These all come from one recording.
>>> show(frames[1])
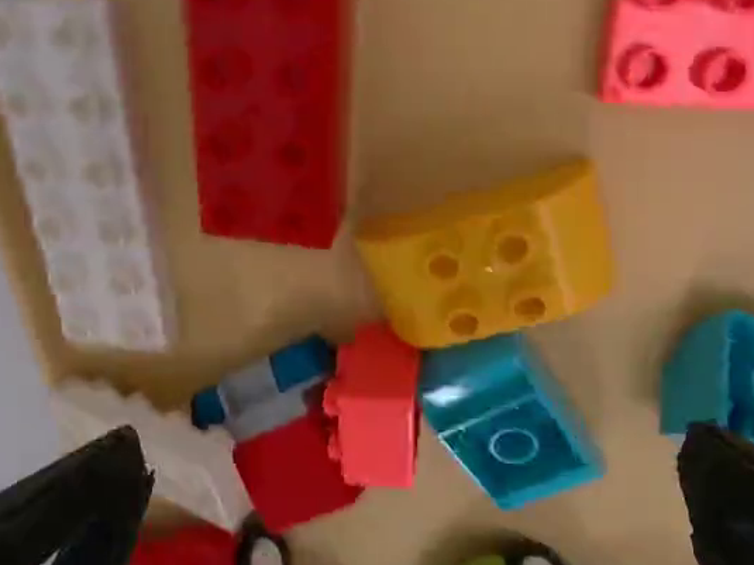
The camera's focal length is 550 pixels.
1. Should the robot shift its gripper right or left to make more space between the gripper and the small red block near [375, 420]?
Right.
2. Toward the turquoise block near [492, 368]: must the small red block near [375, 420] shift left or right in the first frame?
Right.
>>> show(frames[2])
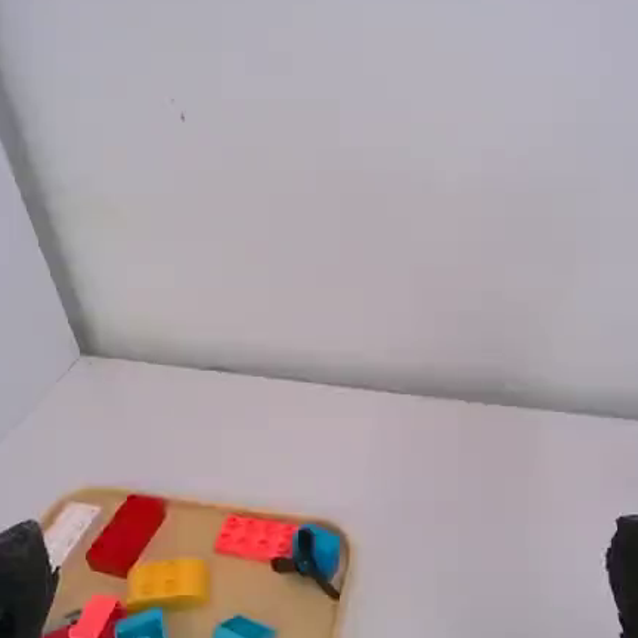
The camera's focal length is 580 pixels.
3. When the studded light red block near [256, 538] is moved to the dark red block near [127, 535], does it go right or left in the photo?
Left.
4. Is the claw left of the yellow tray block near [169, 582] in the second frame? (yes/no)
No.
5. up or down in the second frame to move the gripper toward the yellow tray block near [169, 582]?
Down.
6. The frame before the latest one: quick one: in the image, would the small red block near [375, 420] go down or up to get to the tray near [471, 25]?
Up.
